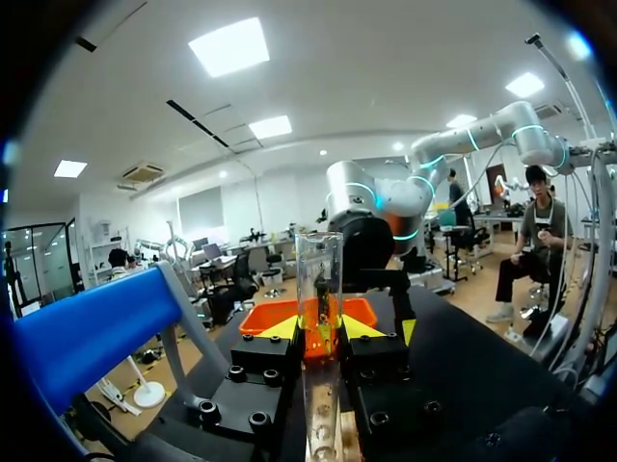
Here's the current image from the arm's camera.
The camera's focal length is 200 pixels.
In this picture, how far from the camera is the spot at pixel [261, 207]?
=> 5.12 m
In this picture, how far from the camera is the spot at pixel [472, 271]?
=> 2.28 m
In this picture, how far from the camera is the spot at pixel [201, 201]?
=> 5.12 m
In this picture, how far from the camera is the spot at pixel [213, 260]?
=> 2.28 m
